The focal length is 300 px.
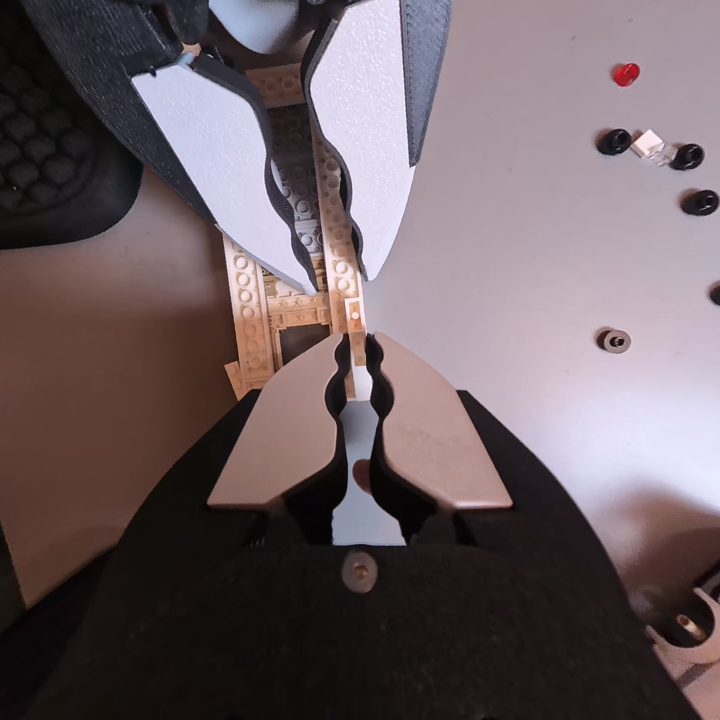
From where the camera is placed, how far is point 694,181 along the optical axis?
0.439 feet

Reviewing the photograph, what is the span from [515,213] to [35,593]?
37.2 cm

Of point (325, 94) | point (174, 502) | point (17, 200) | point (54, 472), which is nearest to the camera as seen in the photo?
point (174, 502)

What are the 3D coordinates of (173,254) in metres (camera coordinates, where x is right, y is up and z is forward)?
(-0.106, 0.060, 0.171)

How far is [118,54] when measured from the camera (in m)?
0.07

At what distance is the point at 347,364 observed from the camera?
12.0 cm

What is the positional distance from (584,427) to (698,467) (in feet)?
0.17

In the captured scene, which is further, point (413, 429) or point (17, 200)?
point (17, 200)

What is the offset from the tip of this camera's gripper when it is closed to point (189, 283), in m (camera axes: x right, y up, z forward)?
(-0.096, 0.035, 0.027)

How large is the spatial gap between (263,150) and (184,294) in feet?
0.36

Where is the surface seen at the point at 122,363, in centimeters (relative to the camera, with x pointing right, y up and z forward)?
(-14.2, -0.2, 18.1)

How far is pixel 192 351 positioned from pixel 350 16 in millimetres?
158

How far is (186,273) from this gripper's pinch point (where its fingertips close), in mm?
110

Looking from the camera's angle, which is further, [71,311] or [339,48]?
[71,311]

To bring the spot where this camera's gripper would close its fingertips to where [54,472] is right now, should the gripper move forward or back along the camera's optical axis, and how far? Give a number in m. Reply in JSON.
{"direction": "forward", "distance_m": 0.048}

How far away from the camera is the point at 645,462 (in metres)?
0.14

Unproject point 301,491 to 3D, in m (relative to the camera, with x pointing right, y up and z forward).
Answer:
(-0.013, -0.029, 0.066)

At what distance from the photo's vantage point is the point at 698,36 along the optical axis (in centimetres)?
13.0

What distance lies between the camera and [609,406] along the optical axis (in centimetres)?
14.5

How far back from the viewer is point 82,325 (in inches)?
7.18

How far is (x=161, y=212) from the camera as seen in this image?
17.0 cm

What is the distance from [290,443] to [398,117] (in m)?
0.10

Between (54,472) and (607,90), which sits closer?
(607,90)

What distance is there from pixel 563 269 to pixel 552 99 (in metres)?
0.08

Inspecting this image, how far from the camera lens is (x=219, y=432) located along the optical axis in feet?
0.26

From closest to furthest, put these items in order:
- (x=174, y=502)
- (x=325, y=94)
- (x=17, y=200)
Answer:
1. (x=174, y=502)
2. (x=325, y=94)
3. (x=17, y=200)

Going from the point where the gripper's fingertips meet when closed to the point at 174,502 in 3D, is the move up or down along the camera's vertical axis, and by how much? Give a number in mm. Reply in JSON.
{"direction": "down", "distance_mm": 38}
